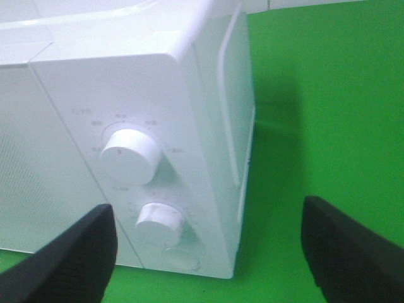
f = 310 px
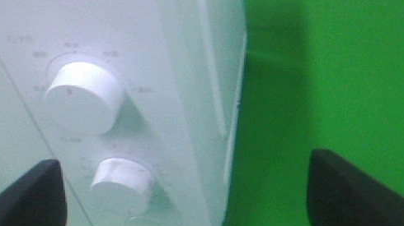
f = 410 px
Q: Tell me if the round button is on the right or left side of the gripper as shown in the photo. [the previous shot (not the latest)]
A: left
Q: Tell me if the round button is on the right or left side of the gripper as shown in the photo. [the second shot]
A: left
